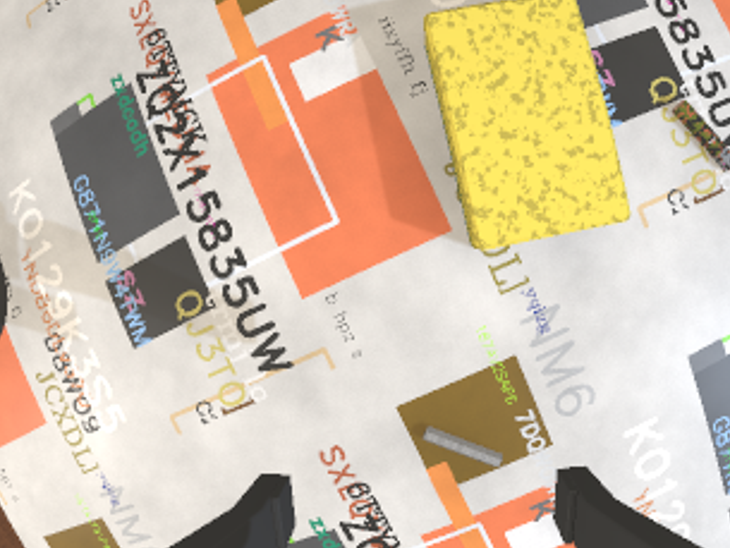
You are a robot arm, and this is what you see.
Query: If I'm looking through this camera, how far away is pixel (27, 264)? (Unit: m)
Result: 0.301
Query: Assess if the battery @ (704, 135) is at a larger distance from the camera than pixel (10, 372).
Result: Nope
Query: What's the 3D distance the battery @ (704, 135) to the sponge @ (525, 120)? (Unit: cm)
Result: 10.8
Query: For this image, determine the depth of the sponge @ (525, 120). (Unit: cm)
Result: 22.2
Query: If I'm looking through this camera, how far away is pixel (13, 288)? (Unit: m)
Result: 0.303
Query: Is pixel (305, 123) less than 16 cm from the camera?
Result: Nope
